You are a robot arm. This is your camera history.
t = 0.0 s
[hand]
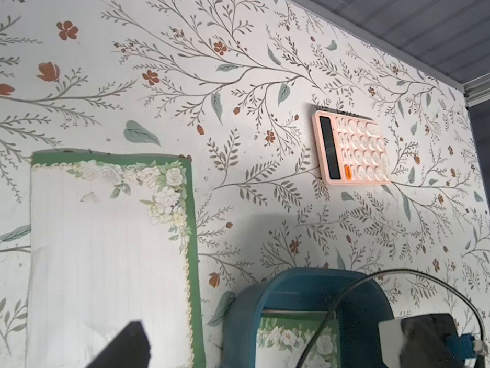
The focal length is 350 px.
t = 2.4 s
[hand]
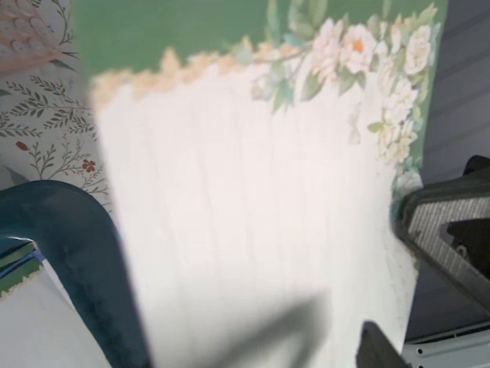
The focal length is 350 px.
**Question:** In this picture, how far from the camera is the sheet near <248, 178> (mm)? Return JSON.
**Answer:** {"result_mm": 64}

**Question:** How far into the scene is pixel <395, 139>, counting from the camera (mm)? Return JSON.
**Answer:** {"result_mm": 112}

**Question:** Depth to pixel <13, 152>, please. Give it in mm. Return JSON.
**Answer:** {"result_mm": 311}

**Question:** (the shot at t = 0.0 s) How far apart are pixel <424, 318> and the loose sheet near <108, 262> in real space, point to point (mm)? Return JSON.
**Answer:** {"result_mm": 230}

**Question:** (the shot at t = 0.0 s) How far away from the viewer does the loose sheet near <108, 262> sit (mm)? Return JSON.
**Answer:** {"result_mm": 279}

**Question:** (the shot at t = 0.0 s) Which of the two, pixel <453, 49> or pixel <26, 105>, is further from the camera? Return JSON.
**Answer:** {"result": "pixel <453, 49>"}

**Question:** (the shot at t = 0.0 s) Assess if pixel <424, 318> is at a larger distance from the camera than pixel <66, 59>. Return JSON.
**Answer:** {"result": false}

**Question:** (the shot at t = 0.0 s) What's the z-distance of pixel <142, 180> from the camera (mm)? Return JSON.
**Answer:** {"result_mm": 305}

